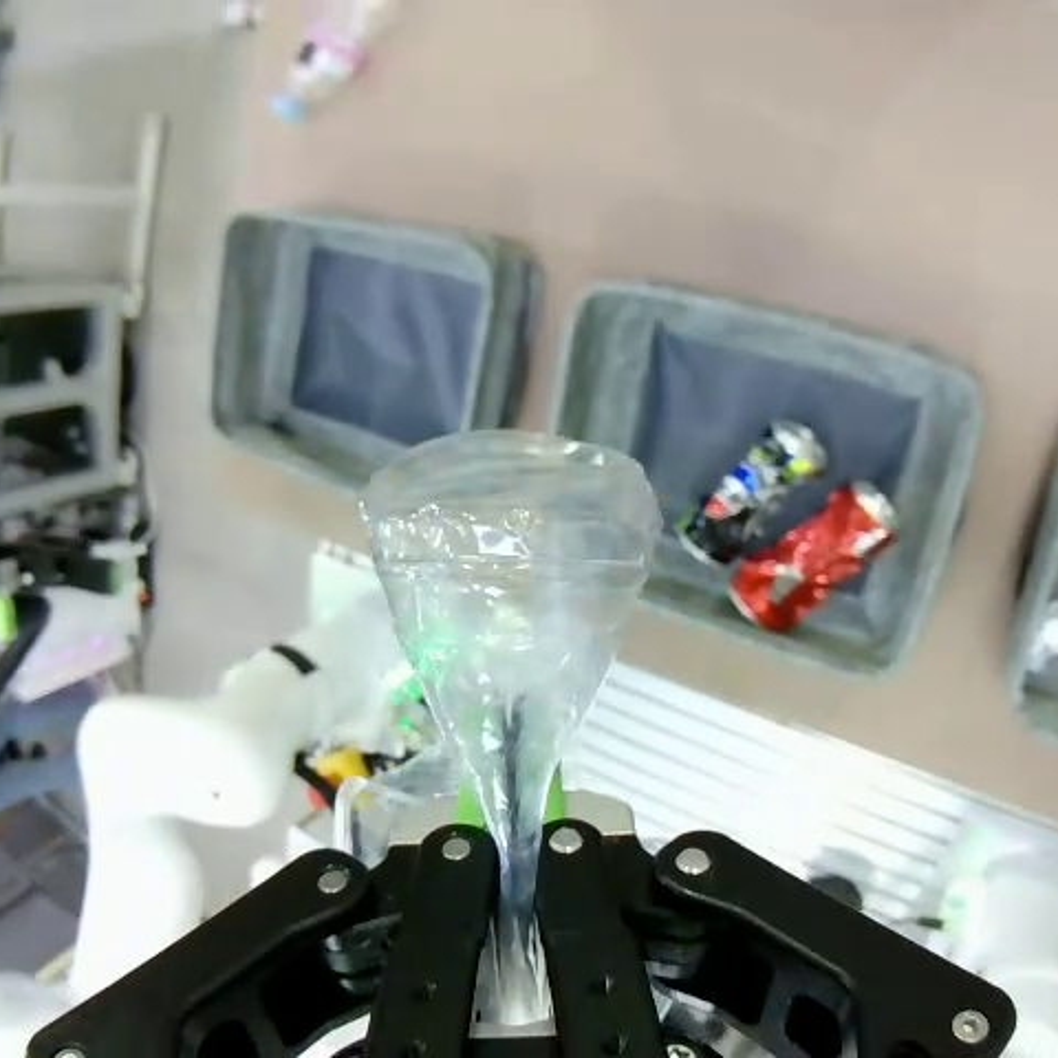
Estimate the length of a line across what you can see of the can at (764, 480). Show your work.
Physical size ≈ 12.3 cm
Edge pixels: (694, 554), (812, 432)
Size in pixels = √((812 - 694)² + (554 - 432)²) = 170 px
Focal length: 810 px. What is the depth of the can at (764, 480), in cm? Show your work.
Distance from the camera = focal length × physical size / size in pixels = 810 × 12.3 / 170 = 58.6 cm
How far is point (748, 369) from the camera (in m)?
0.56
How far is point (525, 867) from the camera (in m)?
0.11
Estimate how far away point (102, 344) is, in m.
2.08
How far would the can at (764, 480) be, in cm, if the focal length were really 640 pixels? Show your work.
Distance from the camera = focal length × physical size / size in pixels = 640 × 12.3 / 170 = 46.3 cm
